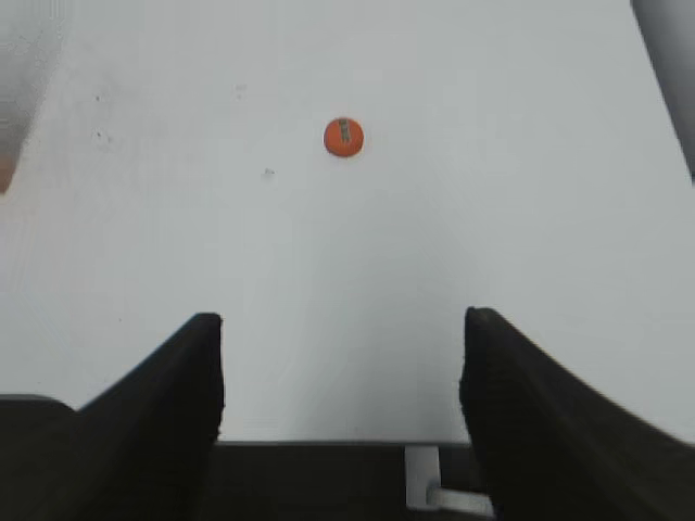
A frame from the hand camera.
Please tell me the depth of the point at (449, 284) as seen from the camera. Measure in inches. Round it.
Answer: 14 inches
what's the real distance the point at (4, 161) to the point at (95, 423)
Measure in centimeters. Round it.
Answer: 37 centimeters
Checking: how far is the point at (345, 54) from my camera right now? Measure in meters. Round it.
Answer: 0.43 meters
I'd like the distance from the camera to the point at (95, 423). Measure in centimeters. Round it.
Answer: 8 centimeters
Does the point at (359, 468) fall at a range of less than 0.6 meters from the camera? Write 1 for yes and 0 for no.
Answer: 1
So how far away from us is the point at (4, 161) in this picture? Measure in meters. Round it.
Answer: 0.38 meters
